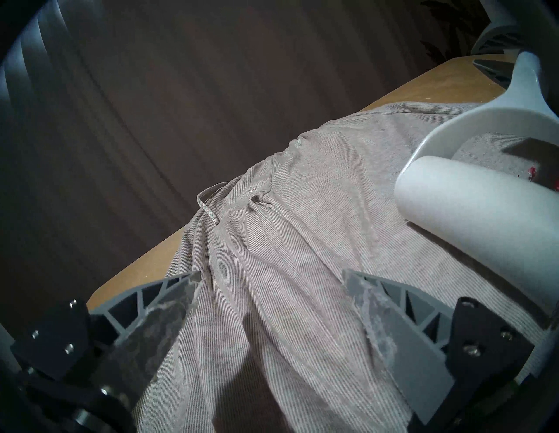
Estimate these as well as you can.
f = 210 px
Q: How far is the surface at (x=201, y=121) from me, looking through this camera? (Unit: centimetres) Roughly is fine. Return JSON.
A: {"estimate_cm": 98}
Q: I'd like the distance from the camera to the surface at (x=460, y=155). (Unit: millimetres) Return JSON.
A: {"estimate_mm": 156}
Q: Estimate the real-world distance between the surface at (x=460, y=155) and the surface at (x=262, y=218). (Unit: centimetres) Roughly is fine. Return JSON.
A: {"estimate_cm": 19}
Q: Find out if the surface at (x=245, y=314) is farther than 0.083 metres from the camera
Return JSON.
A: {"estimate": true}
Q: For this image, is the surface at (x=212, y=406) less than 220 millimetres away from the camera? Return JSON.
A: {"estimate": true}
